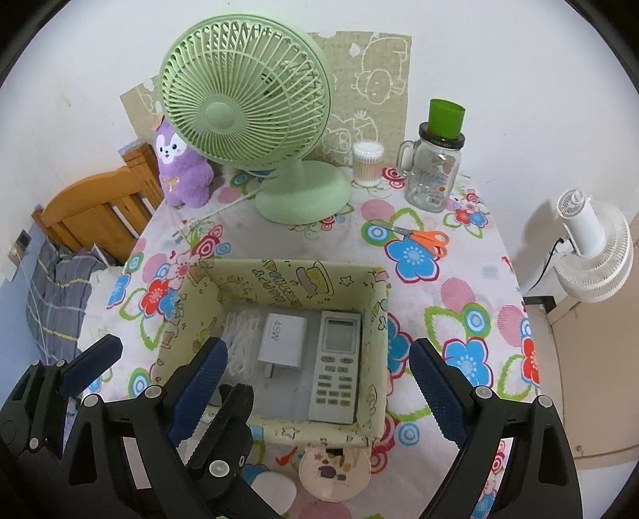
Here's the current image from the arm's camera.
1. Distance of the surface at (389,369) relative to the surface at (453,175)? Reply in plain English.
Best guess: 291 millimeters.
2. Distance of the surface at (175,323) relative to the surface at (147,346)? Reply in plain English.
Best guess: 157 millimeters.
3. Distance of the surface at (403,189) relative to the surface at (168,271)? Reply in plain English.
Best guess: 442 millimeters.
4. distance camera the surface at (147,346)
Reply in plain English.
The depth is 289 millimeters.
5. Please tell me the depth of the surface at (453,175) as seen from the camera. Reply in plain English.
Roughly 310 millimeters.
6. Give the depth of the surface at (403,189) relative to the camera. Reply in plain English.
Roughly 419 millimeters.
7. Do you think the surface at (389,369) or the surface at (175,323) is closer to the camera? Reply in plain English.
It looks like the surface at (175,323) is nearer.
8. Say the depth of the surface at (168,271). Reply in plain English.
363 millimeters, roughly.
